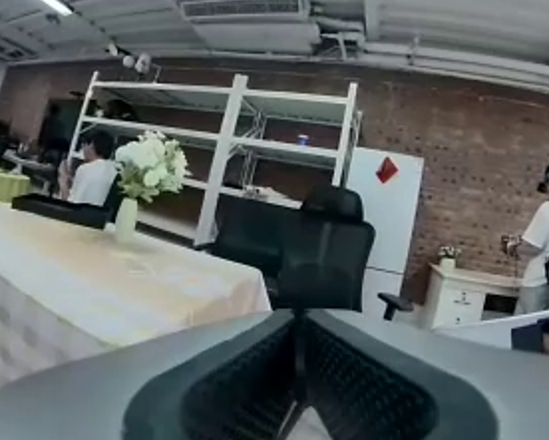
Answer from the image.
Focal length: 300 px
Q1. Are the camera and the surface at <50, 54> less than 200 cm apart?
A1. no

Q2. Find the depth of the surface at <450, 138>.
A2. about 242 cm

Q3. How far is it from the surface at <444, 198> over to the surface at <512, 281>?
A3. about 91 cm

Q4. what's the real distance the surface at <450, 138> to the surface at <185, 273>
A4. about 264 cm

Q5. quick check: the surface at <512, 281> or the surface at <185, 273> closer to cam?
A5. the surface at <185, 273>

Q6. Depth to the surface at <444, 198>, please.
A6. about 244 cm

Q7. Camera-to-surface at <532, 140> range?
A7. about 219 cm

